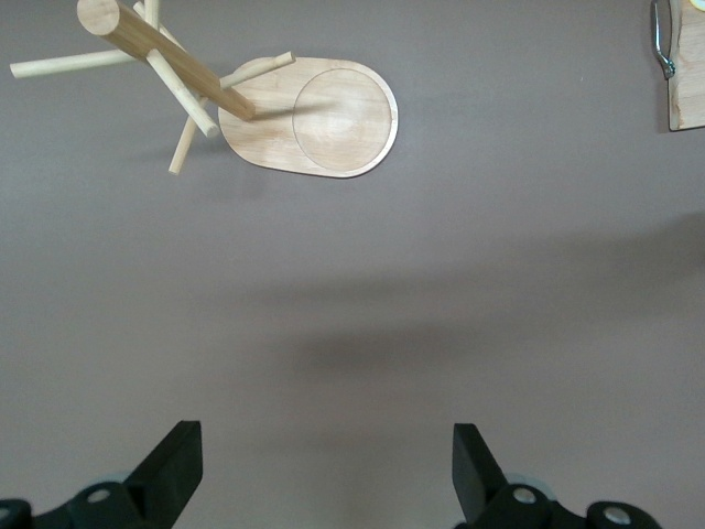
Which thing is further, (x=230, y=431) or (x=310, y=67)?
(x=230, y=431)

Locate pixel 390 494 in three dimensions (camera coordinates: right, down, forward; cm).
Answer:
(5.0, 32.2, 60.8)

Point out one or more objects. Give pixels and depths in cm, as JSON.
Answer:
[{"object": "rack", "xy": [318, 120], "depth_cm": 51.7}]

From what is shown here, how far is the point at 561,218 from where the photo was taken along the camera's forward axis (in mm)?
533

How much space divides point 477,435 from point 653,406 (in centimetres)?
58.0

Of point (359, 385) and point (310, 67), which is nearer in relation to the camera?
point (310, 67)

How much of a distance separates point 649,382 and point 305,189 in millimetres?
522

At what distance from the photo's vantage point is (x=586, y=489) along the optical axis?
596 millimetres

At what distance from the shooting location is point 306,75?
508mm

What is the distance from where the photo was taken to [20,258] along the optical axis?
56.5cm

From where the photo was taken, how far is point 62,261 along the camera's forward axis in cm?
56.4

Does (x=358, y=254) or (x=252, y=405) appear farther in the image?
(x=252, y=405)

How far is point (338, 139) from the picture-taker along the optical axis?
52.1cm

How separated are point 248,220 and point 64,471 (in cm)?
46.5

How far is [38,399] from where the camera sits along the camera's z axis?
0.601m

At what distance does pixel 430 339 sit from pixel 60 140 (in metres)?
0.539

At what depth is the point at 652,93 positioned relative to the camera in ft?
1.648

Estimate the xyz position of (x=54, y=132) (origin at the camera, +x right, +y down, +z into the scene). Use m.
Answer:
(-0.381, -0.173, 0.535)
